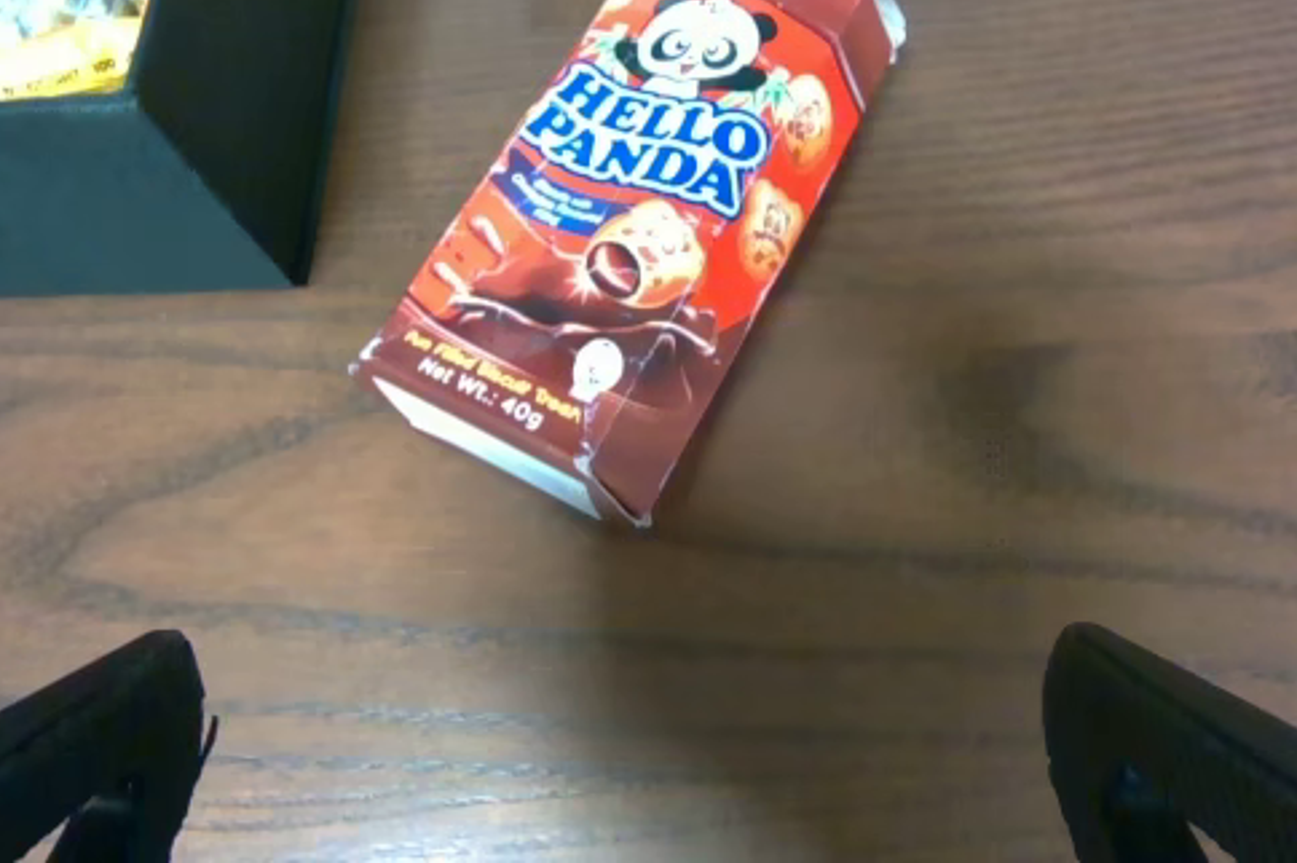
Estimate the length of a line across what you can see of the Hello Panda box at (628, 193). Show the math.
True span ≈ 6.9 cm
Edge pixels: (515, 132), (779, 274)
Span in the image = √((779 − 515)² + (274 − 132)²) = 300 px
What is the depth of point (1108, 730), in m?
0.08
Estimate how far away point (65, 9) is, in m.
0.22
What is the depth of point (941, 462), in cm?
20.5
